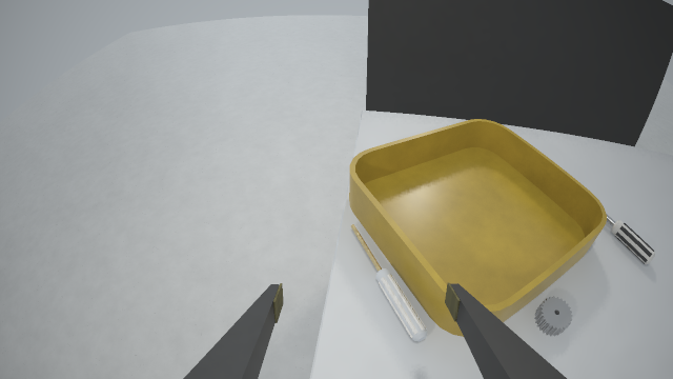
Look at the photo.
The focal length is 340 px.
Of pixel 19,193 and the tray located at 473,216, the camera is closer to the tray located at 473,216.
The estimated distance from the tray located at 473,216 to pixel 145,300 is 126.6cm.
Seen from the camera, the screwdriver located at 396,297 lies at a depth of 29.0cm.
